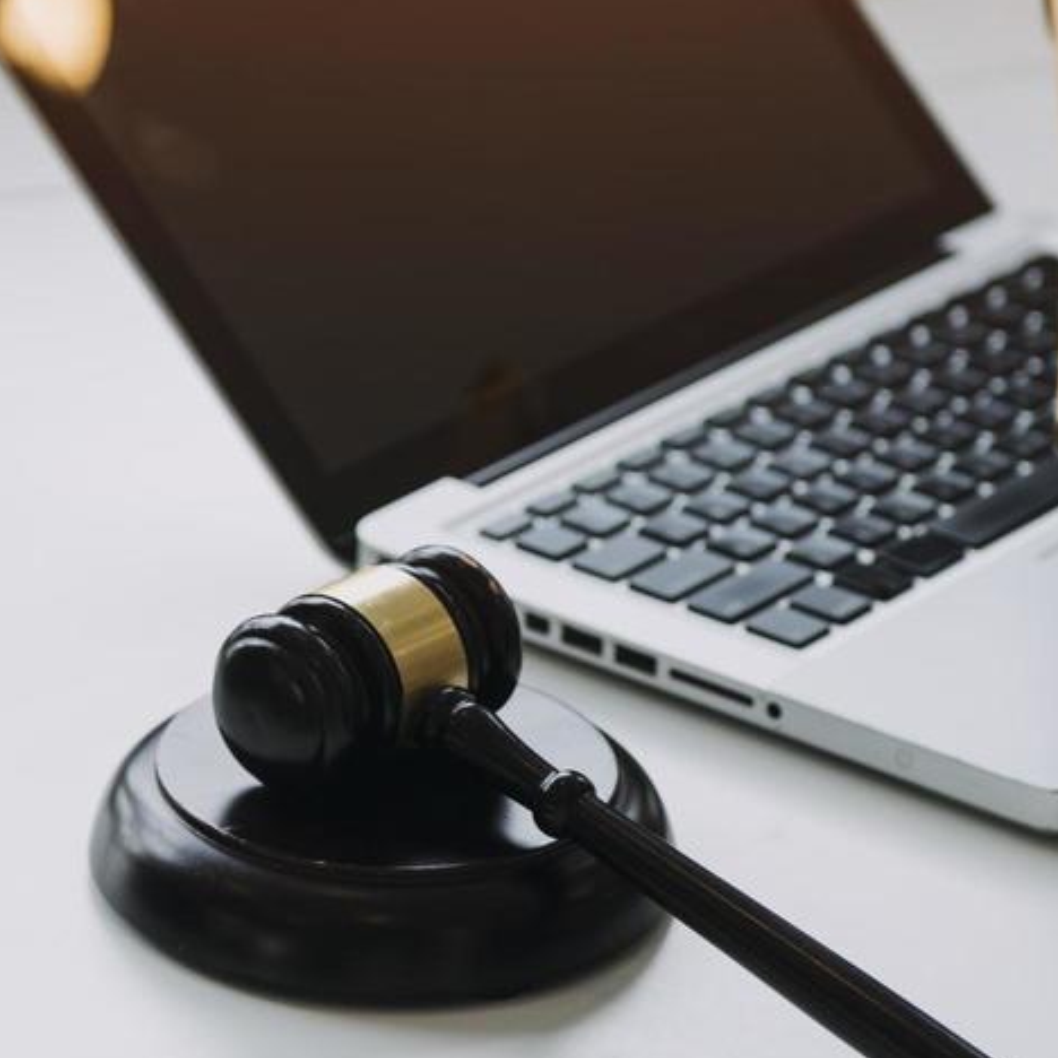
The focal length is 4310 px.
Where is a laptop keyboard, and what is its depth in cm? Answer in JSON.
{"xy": [835, 475], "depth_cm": 115.1}
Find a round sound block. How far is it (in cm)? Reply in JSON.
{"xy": [367, 871], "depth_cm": 95.9}
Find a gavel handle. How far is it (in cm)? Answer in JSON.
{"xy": [796, 968], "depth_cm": 93.3}
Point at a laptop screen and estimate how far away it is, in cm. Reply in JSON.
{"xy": [448, 77], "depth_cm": 122.6}
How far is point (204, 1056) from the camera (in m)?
0.95
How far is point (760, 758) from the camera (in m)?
1.06
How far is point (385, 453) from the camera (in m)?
1.15
